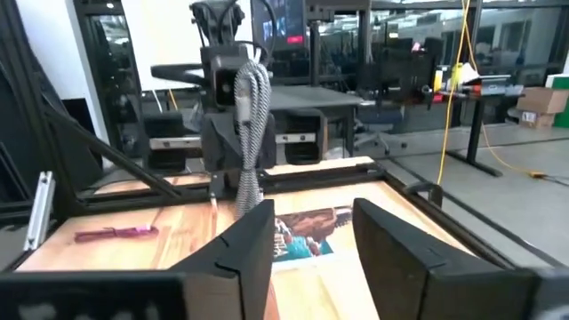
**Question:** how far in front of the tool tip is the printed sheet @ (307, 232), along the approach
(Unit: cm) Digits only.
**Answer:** 33.9

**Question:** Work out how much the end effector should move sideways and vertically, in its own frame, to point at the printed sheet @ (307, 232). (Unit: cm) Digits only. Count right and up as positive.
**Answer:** [1.9, -24.5]

